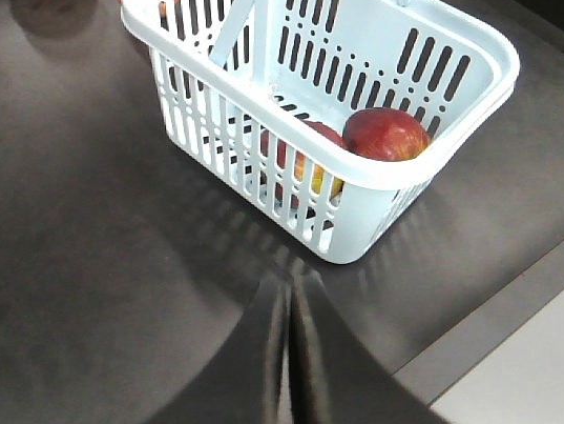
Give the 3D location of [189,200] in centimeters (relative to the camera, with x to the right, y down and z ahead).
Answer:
(-8.2, -1.1, 45.5)

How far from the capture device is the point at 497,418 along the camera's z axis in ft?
1.187

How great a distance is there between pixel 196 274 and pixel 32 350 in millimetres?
124

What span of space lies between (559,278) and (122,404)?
357mm

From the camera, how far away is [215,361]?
0.081 m

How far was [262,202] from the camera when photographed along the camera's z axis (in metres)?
0.434

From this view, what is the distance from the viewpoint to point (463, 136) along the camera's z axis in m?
0.331

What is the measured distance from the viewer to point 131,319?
1.265 feet

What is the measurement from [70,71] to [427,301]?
42.5 centimetres

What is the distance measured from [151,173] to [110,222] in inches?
2.45

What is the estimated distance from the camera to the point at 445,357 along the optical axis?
0.389 m

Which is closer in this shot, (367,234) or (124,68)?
(367,234)

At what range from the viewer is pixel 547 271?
0.441m

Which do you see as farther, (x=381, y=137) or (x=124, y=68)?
(x=124, y=68)

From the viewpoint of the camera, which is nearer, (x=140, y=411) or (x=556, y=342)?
(x=140, y=411)

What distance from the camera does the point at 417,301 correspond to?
41.7 centimetres

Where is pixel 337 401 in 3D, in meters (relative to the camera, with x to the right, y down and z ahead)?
(0.007, 0.025, 0.070)

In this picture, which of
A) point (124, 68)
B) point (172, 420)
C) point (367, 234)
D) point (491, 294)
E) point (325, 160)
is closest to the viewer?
point (172, 420)

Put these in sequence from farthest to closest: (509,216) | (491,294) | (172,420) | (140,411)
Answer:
(509,216), (491,294), (140,411), (172,420)

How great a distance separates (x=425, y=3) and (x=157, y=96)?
280 mm

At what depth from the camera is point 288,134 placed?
31.6 cm

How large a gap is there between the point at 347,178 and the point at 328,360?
228 millimetres

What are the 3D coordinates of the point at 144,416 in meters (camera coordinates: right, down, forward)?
(-0.090, 0.133, 0.349)
